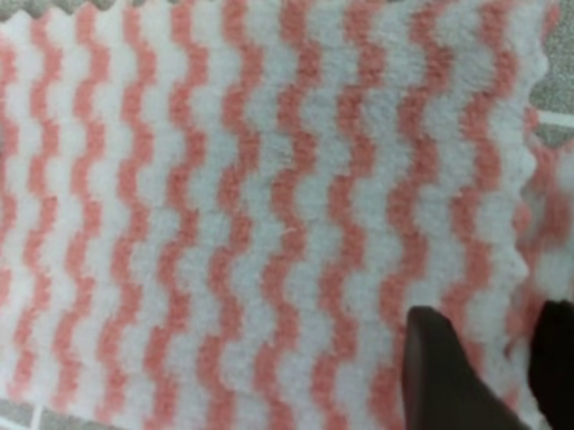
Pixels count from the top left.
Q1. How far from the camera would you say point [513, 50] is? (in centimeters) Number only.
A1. 12.6

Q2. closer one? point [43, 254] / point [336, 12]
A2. point [336, 12]

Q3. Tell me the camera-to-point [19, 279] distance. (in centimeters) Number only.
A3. 15.8

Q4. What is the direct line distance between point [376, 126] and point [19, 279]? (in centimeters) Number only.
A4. 10.9

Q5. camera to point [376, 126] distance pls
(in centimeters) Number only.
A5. 13.2

